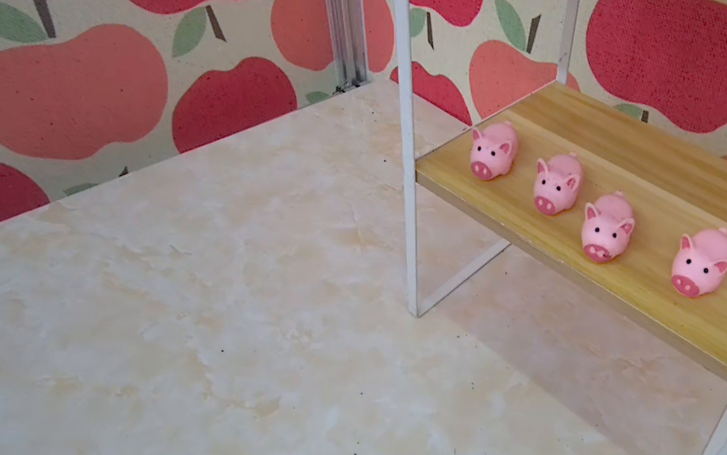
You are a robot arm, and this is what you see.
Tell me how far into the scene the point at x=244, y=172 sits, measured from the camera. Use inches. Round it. 28 in
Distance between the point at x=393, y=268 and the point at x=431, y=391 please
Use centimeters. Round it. 15 cm
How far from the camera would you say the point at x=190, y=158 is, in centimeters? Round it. 73 cm
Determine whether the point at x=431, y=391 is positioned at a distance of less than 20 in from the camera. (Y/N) Y
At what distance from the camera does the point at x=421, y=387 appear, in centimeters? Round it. 44 cm
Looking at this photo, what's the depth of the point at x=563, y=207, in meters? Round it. 0.34 m
